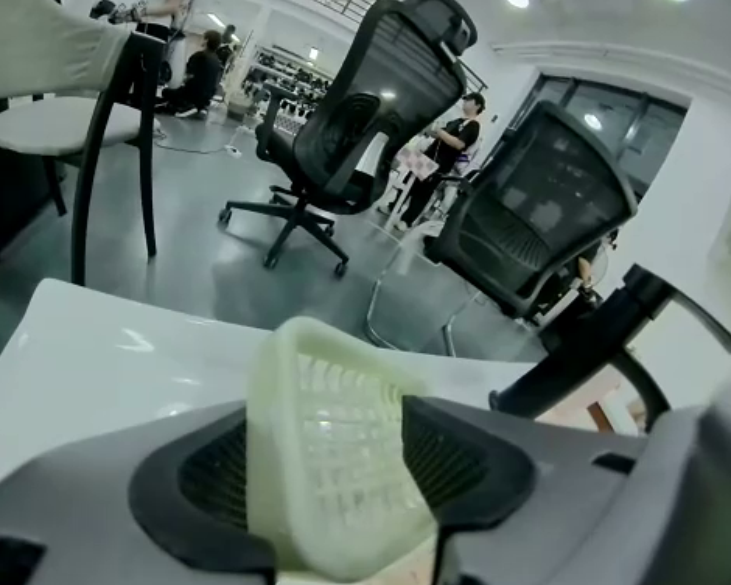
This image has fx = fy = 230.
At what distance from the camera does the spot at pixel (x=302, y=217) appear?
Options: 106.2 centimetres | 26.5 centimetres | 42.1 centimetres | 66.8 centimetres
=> 106.2 centimetres
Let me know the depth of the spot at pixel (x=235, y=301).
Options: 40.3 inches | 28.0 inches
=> 28.0 inches
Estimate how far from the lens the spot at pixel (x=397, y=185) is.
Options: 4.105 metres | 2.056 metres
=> 2.056 metres
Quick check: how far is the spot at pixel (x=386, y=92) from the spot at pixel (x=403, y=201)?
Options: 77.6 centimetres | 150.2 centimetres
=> 150.2 centimetres
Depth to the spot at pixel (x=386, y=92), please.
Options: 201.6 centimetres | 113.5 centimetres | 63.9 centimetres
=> 63.9 centimetres
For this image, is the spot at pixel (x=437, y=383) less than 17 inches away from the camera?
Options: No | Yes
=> Yes
